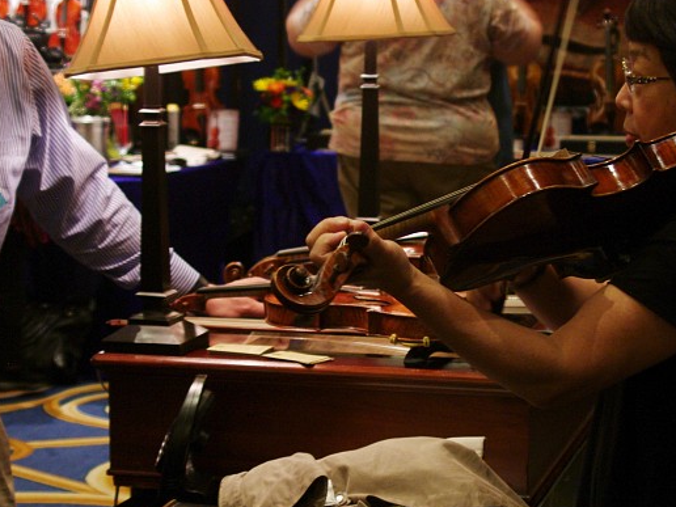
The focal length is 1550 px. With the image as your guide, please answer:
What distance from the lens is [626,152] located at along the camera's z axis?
174 centimetres

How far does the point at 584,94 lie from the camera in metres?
7.32

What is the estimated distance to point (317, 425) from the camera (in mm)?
2225

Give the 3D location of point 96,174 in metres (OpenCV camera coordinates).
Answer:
(-0.43, -0.14, 2.78)

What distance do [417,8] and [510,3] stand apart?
89 cm

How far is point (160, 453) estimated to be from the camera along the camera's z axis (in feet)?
7.02

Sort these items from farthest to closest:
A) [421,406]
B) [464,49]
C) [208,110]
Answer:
[208,110] → [464,49] → [421,406]

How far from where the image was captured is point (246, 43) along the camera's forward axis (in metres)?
2.57

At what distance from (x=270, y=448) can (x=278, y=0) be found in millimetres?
6122

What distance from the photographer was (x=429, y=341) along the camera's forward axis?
2299 mm

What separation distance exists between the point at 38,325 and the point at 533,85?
2688 millimetres

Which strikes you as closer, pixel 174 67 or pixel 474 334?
pixel 474 334

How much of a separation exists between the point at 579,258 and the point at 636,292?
0.17 meters

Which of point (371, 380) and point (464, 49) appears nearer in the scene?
point (371, 380)

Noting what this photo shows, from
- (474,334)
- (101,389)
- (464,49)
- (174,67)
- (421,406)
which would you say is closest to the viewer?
(474,334)

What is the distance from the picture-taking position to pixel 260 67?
840 cm

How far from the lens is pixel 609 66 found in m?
5.23

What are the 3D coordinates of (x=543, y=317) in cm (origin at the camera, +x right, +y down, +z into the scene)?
(25, 8, 191)

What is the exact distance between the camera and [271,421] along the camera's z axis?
2240 millimetres

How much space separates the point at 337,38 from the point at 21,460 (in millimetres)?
2304

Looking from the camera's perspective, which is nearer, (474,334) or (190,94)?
(474,334)

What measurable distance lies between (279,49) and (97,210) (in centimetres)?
553

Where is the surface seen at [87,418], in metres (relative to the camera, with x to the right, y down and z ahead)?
(-0.88, 0.58, 5.48)
